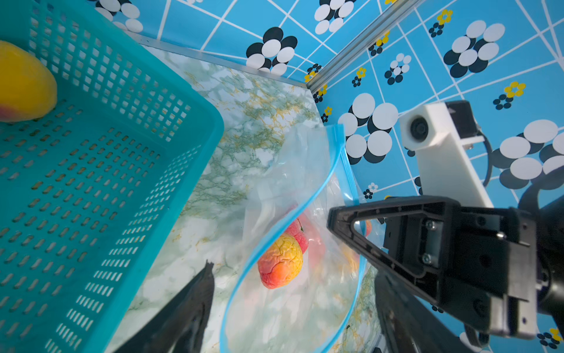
How far across, left or right, is the peach at (279, 264) from the jaws (mm)?
14 to the left
Give the depth of the peach at (279, 264) relative to the camera. I need it in mm. Just the number.
242
